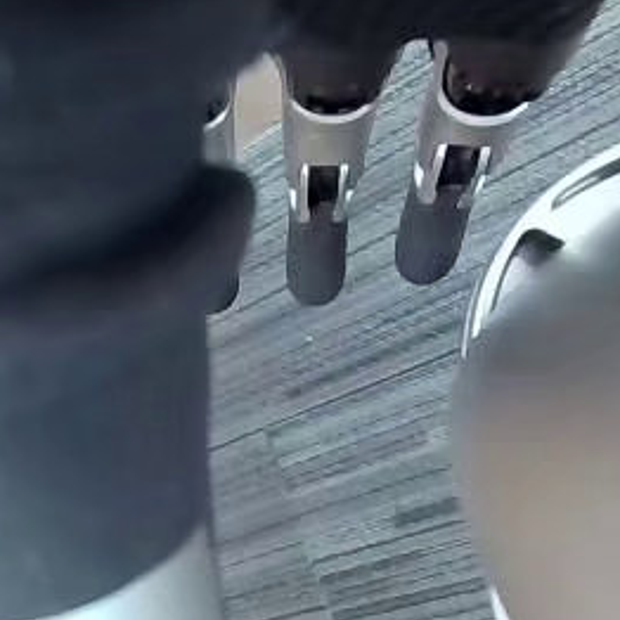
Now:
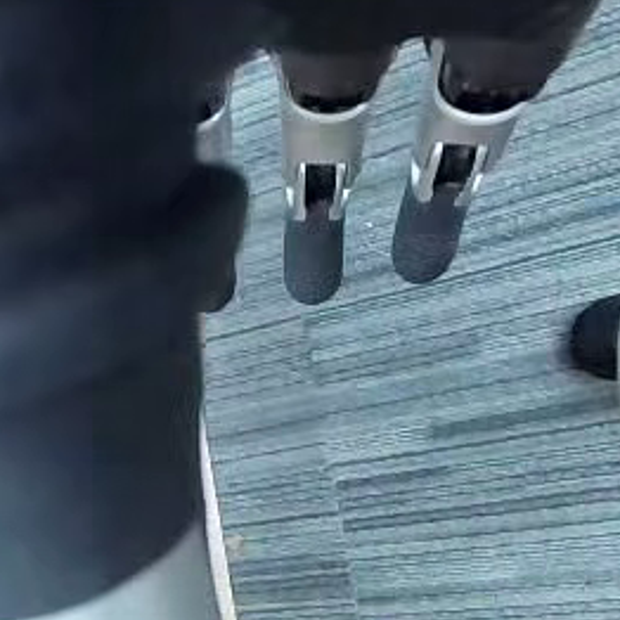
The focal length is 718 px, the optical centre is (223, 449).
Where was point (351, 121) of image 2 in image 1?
on the gripper
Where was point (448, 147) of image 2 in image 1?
on the gripper
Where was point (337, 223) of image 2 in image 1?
on the gripper
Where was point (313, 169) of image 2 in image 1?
on the gripper
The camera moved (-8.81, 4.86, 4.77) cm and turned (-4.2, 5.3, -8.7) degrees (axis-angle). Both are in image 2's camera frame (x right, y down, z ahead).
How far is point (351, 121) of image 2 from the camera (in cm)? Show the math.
In image 1: it moves with the camera, so can't triangulate
Depth by eye: about 13.8 cm
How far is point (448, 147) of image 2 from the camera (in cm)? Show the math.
In image 1: it moves with the camera, so can't triangulate
Depth by eye: about 14.3 cm
